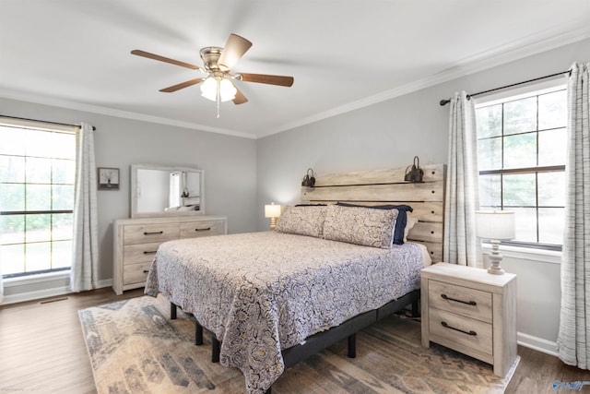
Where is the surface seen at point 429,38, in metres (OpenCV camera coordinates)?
(1.05, -1.24, 2.21)

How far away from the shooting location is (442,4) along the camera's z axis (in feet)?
5.95

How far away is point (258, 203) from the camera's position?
5.50 metres

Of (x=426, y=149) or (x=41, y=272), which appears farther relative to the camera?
(x=41, y=272)

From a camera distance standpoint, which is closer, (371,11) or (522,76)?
(371,11)

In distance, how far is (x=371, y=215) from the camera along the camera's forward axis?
268cm

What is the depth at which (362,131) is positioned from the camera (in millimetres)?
3658

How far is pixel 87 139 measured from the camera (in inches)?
145

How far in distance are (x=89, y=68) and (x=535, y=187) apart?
164 inches

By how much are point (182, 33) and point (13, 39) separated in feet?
4.33

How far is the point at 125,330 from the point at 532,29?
13.6ft

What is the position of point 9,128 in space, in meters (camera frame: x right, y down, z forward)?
(-3.48, -0.83, 3.44)

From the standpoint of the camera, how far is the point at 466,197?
2.57m

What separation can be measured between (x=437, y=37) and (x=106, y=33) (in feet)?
8.22

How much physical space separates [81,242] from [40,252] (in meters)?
0.58

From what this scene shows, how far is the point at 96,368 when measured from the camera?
2.03 metres

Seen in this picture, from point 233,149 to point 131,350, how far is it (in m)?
3.67

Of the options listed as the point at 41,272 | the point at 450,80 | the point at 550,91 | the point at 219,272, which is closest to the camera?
the point at 219,272

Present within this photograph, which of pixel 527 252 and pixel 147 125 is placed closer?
pixel 527 252

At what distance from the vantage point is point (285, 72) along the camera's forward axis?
2.76 meters

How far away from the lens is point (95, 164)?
3.81 metres

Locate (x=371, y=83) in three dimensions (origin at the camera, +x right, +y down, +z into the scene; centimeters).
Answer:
(83, -124, 308)

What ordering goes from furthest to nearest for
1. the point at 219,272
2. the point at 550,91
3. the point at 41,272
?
the point at 41,272, the point at 550,91, the point at 219,272
